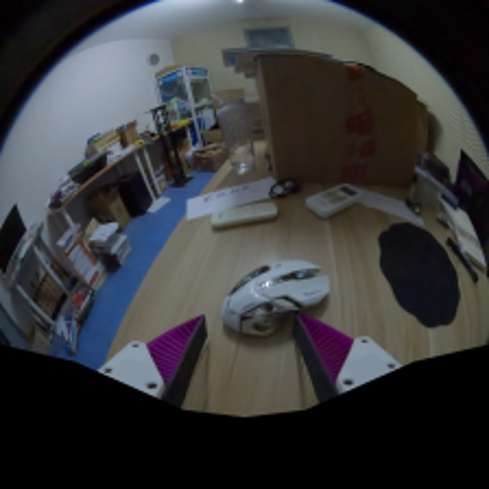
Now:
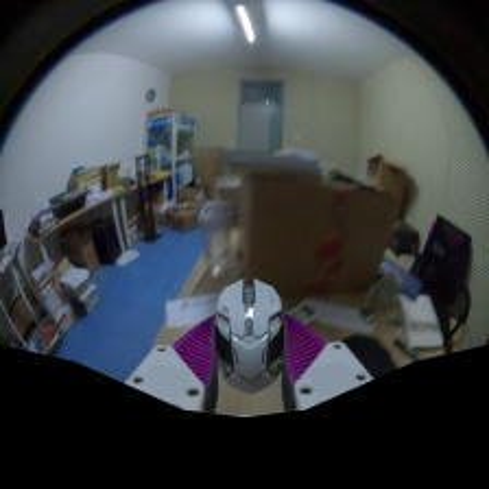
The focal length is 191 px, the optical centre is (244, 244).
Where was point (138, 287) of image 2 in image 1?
[171, 228]
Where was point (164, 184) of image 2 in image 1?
[187, 131]
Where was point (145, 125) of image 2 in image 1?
[155, 85]
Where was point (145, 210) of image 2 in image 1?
[171, 158]
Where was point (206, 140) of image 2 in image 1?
[222, 85]
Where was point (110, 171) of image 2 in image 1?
[127, 129]
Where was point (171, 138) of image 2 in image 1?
[185, 89]
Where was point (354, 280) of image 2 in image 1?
[393, 169]
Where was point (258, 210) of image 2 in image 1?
[272, 82]
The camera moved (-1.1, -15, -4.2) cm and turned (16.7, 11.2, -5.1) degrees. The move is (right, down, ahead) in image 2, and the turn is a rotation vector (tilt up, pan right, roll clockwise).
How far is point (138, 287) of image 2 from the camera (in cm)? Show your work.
Match in image 1: (171, 228)
Lens distortion: too large to triangulate
Depth ~ 153.9 cm
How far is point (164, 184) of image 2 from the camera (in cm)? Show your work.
Match in image 1: (187, 131)
Lens distortion: too large to triangulate
Depth ~ 284.7 cm
